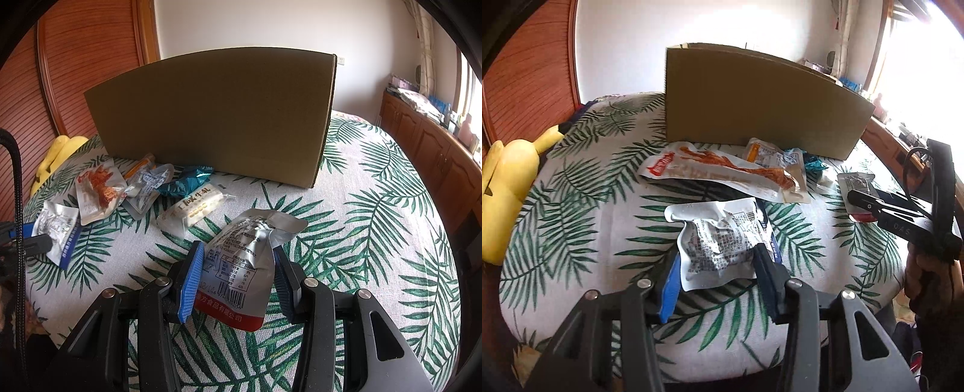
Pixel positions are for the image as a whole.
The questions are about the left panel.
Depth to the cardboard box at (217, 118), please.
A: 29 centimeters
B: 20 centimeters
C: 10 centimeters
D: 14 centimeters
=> D: 14 centimeters
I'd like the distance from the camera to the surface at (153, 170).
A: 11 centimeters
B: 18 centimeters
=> B: 18 centimeters
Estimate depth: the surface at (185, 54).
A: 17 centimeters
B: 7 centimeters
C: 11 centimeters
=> C: 11 centimeters
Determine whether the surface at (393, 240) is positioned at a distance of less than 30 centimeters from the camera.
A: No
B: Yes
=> B: Yes
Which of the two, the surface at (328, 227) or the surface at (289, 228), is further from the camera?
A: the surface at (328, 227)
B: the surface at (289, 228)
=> A: the surface at (328, 227)
